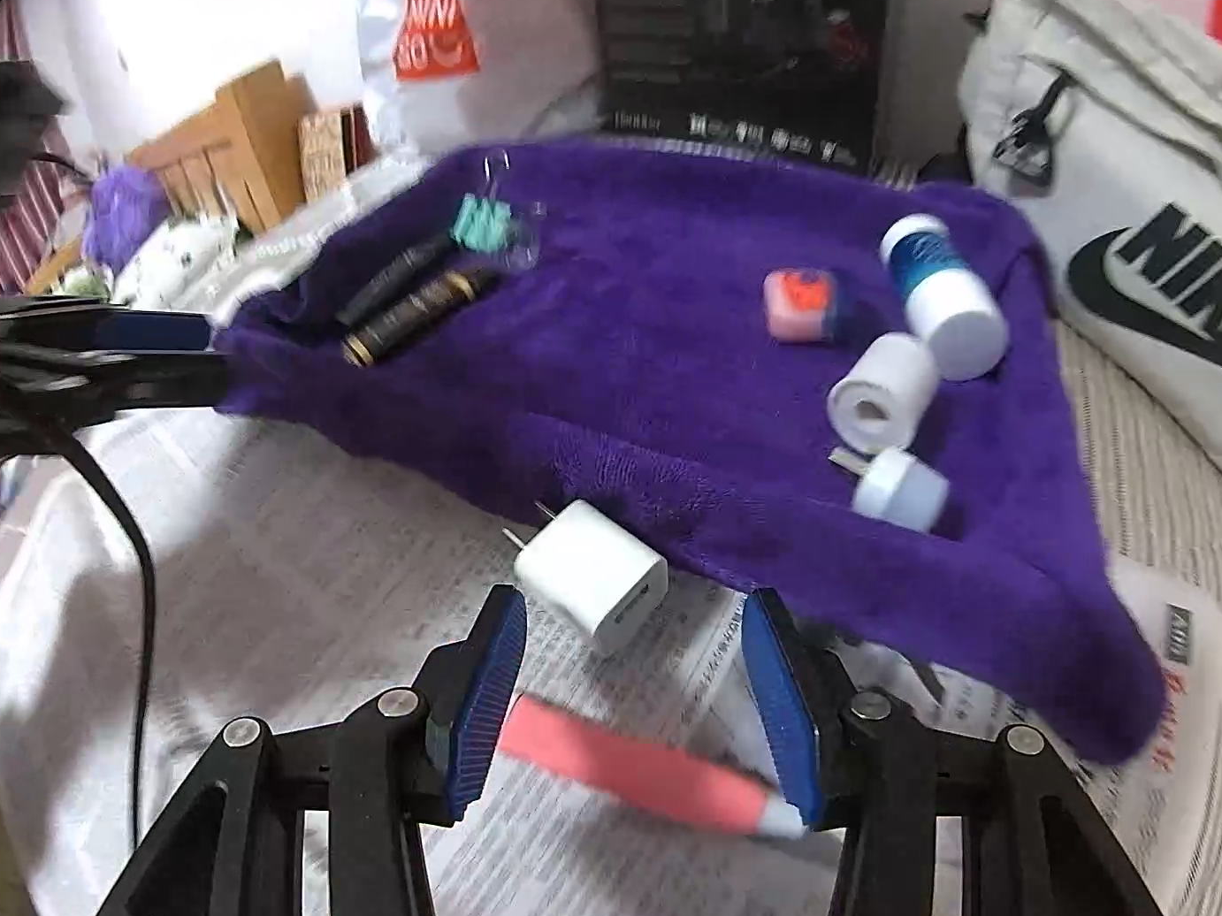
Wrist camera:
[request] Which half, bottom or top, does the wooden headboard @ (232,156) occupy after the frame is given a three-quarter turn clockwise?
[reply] Bottom
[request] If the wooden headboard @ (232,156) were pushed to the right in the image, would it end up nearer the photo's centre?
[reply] Yes
